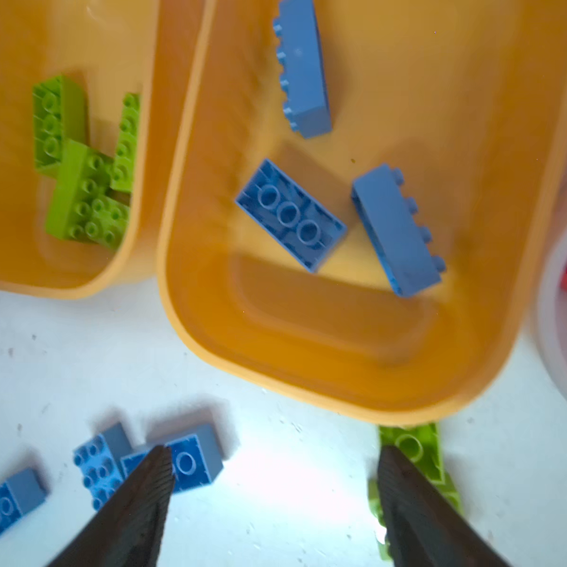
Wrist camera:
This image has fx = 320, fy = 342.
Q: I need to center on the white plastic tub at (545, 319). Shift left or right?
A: right
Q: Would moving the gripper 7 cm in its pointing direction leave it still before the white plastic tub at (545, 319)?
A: No
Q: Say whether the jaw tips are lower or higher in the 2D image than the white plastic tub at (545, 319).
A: Lower
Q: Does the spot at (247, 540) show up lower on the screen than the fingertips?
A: Yes
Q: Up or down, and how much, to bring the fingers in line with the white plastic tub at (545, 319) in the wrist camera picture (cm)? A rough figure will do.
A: up by 2
